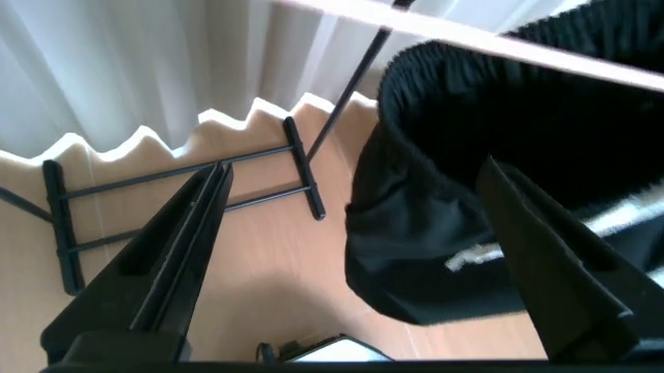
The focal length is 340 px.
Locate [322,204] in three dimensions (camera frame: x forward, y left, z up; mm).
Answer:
(1234, 26, -62)

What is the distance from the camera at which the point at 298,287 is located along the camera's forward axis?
3.684 feet

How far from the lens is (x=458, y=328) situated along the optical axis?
3.994ft

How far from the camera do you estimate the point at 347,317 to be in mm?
1129

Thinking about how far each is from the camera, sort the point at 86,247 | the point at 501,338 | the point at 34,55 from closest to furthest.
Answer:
1. the point at 34,55
2. the point at 86,247
3. the point at 501,338

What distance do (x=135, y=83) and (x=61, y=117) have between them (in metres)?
0.24

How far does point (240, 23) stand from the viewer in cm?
83.2

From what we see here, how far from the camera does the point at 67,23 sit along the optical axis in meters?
0.68

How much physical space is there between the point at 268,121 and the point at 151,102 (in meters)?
0.44

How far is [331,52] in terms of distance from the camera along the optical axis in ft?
3.55

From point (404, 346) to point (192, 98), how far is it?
1072mm

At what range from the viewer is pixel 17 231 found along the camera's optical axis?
0.97 metres

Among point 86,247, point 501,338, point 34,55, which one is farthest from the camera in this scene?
point 501,338

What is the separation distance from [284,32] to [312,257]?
0.72 meters

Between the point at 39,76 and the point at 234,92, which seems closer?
the point at 39,76

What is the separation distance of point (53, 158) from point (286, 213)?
75.5 centimetres

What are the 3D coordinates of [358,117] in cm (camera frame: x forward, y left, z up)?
(146.8, -12.6, 30.3)

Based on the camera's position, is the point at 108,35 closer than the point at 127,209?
Yes

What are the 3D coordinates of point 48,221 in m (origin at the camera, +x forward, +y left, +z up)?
(0.963, 0.807, -0.097)

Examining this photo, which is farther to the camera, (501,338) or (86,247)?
(501,338)

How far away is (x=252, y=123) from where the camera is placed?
51.21 inches

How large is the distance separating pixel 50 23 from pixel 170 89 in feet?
0.98

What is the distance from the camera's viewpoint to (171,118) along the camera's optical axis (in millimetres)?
1037
